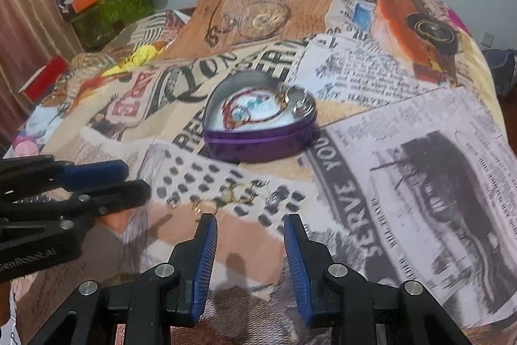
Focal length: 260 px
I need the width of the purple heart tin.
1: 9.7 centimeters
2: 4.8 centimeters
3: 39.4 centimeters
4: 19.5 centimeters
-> 1
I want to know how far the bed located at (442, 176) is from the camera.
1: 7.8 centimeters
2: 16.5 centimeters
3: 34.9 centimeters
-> 2
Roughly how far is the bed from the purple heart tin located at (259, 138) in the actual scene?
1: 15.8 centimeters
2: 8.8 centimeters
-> 1
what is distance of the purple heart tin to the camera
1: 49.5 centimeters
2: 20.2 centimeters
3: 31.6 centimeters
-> 2
